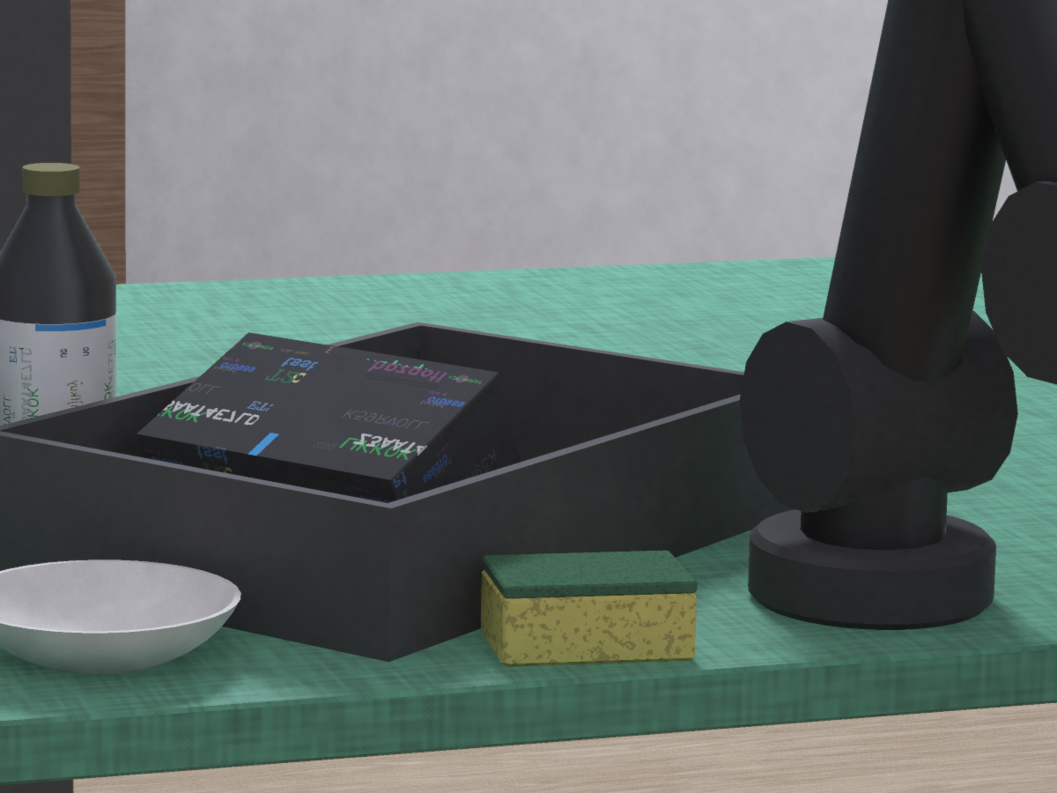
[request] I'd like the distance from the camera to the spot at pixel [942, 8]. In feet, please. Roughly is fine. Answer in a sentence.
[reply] That's 6 ft.
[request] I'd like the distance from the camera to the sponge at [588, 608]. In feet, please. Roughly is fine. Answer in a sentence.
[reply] That's 6 ft.
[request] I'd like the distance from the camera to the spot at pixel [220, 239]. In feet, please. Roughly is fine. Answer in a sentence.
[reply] That's 20 ft.
